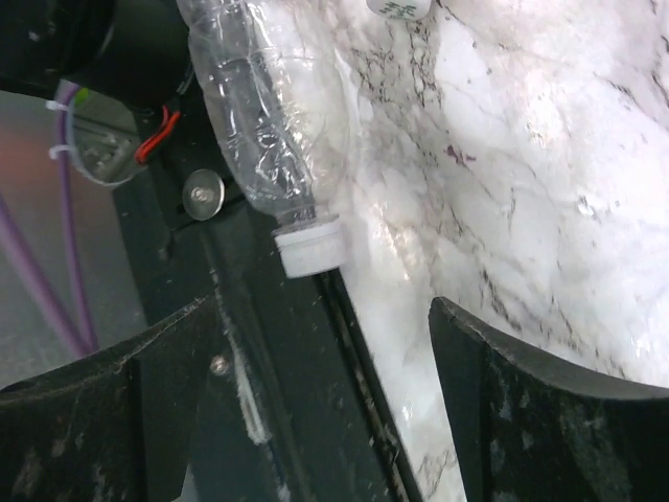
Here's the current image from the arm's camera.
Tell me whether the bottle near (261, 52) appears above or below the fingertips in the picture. above
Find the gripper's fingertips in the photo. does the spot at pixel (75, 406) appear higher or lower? lower
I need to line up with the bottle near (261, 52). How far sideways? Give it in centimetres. 2.6 centimetres left
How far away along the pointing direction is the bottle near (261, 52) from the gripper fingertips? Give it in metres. 0.095 metres
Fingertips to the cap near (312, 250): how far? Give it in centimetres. 4.5 centimetres
